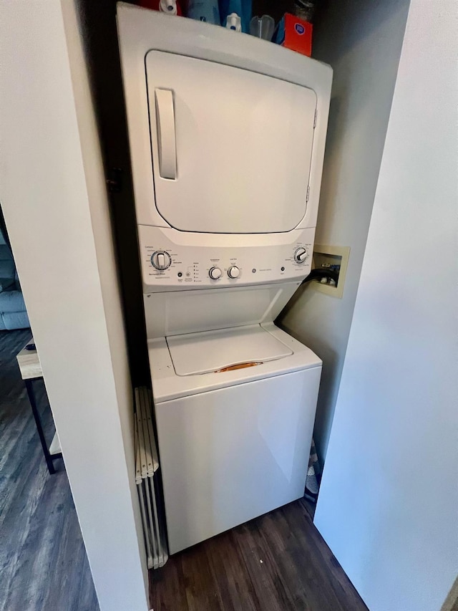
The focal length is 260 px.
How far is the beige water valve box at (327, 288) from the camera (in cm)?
126.2
